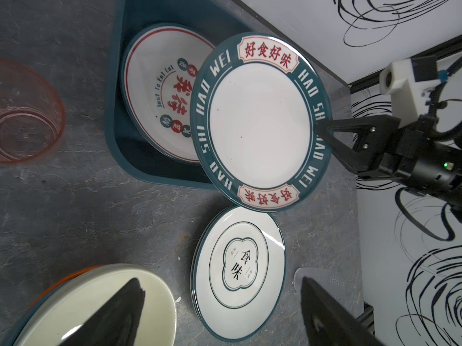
how far left right up down to get on the pink tumbler at pixel 3,110 The end effector points straight at the pink tumbler at pixel 3,110 after shifting 21.6 cm left and 5.6 cm up.
How far to go forward till I'm level with the pink tumbler at pixel 3,110? Along the tool axis, the pink tumbler at pixel 3,110 sits beyond the tool tip by 14.3 cm.
